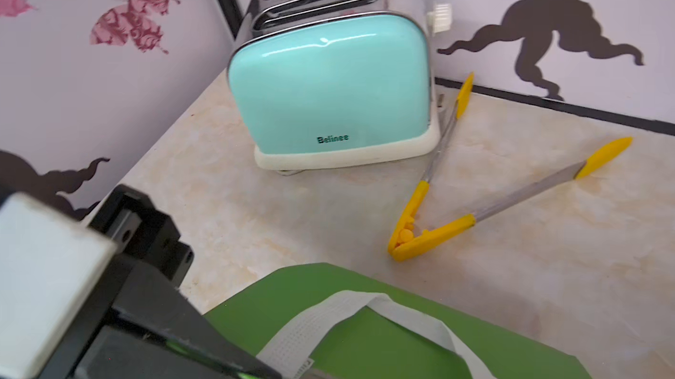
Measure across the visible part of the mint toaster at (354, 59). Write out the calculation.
True span ≈ 23.7 cm
Opposite edges: (227, 73), (429, 52)
Span in the image = √((429 − 227)² + (73 − 52)²) = 203 px
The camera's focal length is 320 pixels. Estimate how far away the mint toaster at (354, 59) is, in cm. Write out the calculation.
Distance from the camera = focal length × true span ÷ span in the image = 320 × 23.7 ÷ 203 = 37.4 cm
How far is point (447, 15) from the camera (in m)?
0.377
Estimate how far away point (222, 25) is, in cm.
73.2
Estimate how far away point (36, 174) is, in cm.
54.9
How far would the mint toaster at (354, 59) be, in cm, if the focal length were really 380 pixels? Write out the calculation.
Distance from the camera = focal length × true span ÷ span in the image = 380 × 23.7 ÷ 203 = 44.4 cm
